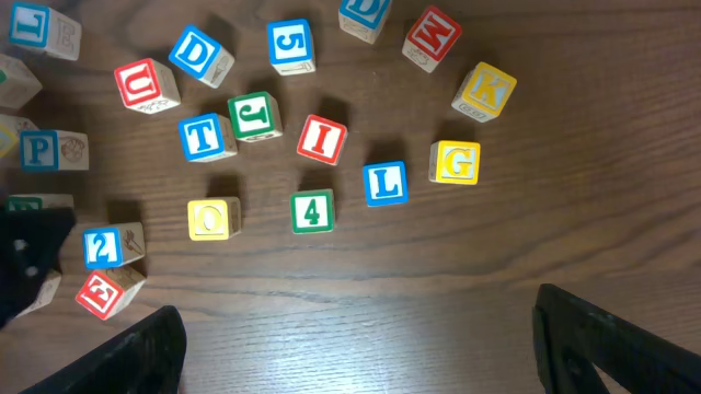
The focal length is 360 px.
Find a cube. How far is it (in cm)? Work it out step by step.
Position in the image: (487, 87)
Opposite edges: (463, 81), (504, 104)
Span in the image = sqrt((504 - 463)^2 + (104 - 81)^2) = 47 px
Physical span: about 3.4 cm
Depth = focal length * physical span / span in the image = 360 * 3.4 / 47 = 26.0 cm
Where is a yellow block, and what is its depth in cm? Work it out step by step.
Position in the image: (458, 153)
Opposite edges: (437, 163), (479, 163)
Span in the image = 479 - 437 = 42 px
Physical span: about 3.0 cm
Depth = focal length * physical span / span in the image = 360 * 3.0 / 42 = 25.7 cm
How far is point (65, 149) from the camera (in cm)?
27.3
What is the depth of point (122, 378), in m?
0.072
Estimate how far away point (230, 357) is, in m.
0.304
